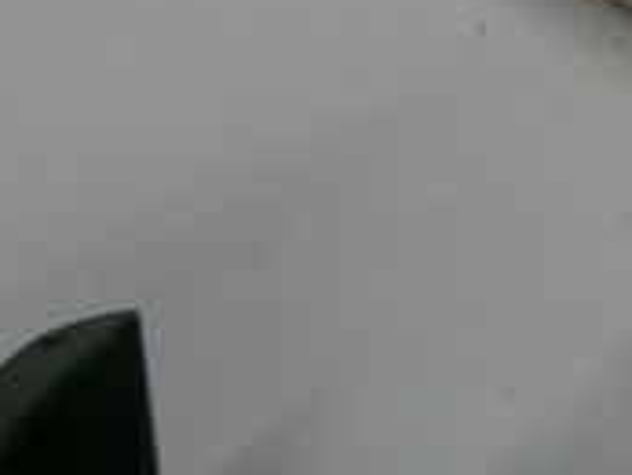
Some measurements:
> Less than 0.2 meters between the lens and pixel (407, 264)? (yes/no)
Yes
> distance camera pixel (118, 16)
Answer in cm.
18.8
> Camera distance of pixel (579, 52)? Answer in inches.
6.8
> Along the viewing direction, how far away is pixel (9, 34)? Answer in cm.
18.5
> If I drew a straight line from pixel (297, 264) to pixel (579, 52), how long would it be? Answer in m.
0.083
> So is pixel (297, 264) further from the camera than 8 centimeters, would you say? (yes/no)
Yes
